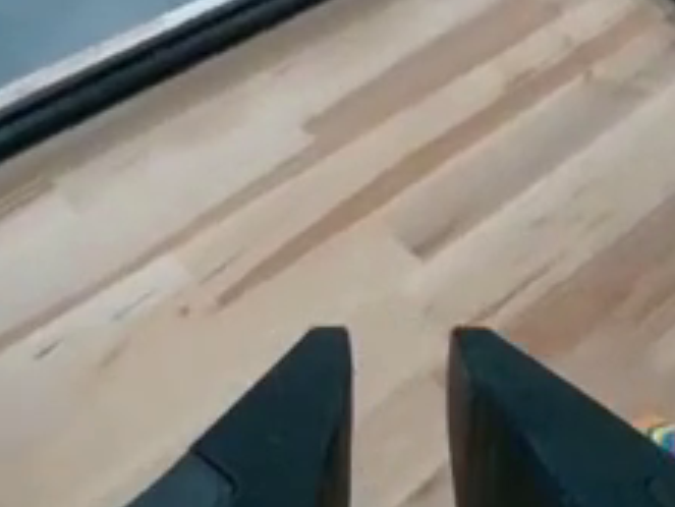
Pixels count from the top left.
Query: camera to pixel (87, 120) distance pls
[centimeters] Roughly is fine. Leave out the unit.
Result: 57
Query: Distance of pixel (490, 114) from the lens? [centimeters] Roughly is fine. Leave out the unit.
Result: 65
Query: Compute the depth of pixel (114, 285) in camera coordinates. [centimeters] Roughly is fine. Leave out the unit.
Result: 52
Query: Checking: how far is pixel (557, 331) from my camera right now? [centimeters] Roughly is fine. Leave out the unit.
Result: 57
